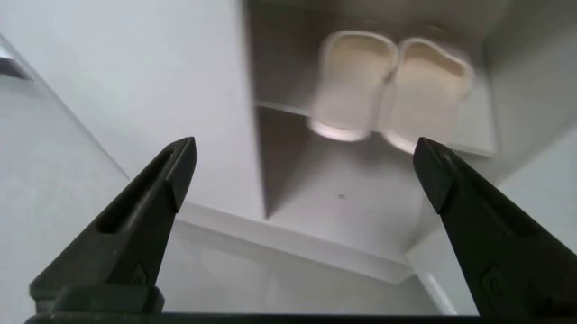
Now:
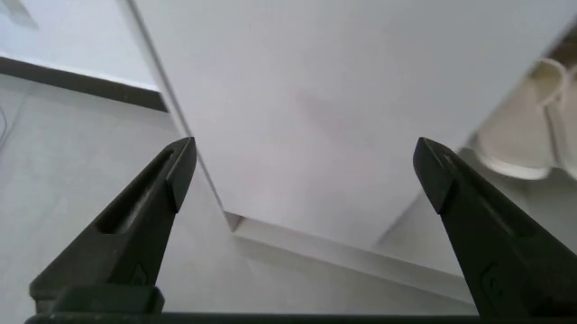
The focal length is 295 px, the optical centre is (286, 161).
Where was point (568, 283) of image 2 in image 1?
on the gripper
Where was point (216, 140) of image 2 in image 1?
[85, 112]
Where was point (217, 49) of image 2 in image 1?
[26, 14]
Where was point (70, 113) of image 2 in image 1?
[20, 103]
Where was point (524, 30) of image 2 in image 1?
out of view
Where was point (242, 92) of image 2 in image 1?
[71, 58]
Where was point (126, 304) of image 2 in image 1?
on the gripper
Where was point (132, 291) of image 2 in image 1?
on the gripper
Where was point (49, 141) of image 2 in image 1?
out of view
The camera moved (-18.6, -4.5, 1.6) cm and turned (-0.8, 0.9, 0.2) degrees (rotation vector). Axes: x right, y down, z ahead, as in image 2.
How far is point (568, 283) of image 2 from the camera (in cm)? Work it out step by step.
In image 1: it moves with the camera, so can't triangulate
Estimated depth ≈ 6.3 cm
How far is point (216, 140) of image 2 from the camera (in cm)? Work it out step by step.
In image 1: (85, 112)
Lens distortion: small
Without the rotation = (85, 112) rotated by (0.8, -0.9, -0.2) degrees = (77, 108)
Parallax in x = 77 - 216 = -139 px
Pixels from centre = 77 - 286 = -209 px
Depth = (focal length · move right - pixels from centre · move ahead) / parallax = (295 · (-18.6) - (-209) · 1.6) / (-139) = (-5487 - (-334.4)) / (-139) = -5152.6 / (-139) = 37.1 cm
